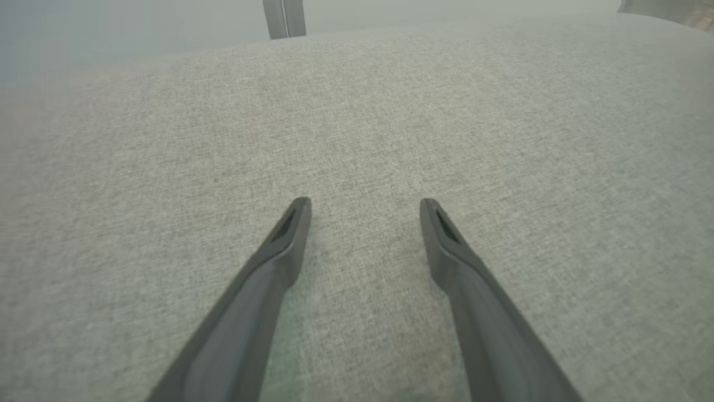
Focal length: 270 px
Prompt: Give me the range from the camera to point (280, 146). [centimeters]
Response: 14 cm.

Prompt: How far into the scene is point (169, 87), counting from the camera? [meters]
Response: 0.18 m.

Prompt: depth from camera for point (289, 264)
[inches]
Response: 3 in.

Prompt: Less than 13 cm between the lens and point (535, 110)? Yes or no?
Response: No.

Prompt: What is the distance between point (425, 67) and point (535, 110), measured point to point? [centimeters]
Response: 8 cm.

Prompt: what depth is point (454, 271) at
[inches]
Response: 3 in.

